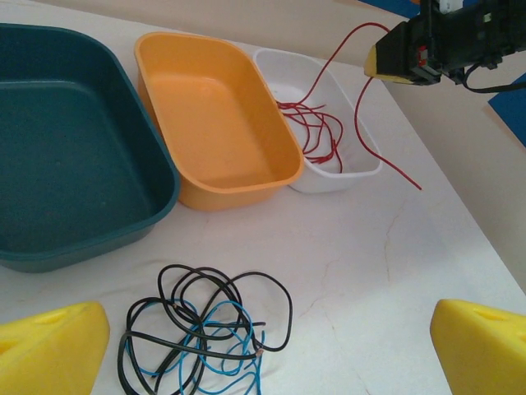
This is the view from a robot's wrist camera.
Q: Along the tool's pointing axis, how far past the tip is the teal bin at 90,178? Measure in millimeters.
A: approximately 237 millimeters
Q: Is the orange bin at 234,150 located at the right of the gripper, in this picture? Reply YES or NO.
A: NO
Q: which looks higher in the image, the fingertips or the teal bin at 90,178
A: the teal bin at 90,178
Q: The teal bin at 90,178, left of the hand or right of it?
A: left
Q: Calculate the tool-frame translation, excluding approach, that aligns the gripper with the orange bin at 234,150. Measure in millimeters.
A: left: 44 millimeters, down: 62 millimeters
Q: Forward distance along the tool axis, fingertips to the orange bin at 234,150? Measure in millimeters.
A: approximately 355 millimeters
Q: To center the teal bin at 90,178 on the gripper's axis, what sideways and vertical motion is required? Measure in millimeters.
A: left: 182 millimeters, down: 55 millimeters
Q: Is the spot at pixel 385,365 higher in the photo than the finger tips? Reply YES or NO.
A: NO
